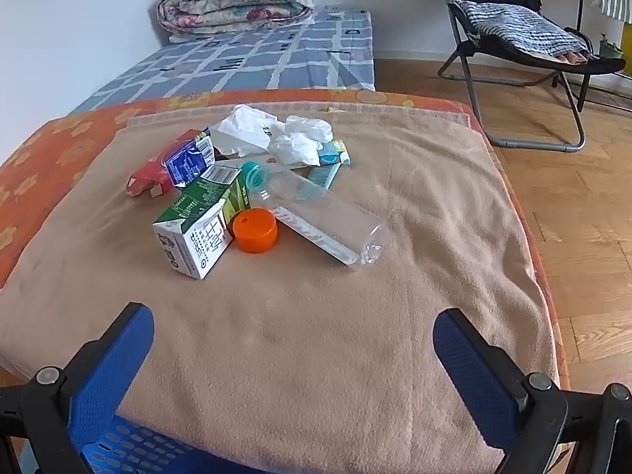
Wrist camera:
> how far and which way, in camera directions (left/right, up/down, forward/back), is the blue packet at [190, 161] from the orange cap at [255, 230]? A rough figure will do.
left by 7 cm, then up by 7 cm, then forward by 0 cm
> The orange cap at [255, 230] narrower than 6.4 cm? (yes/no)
yes
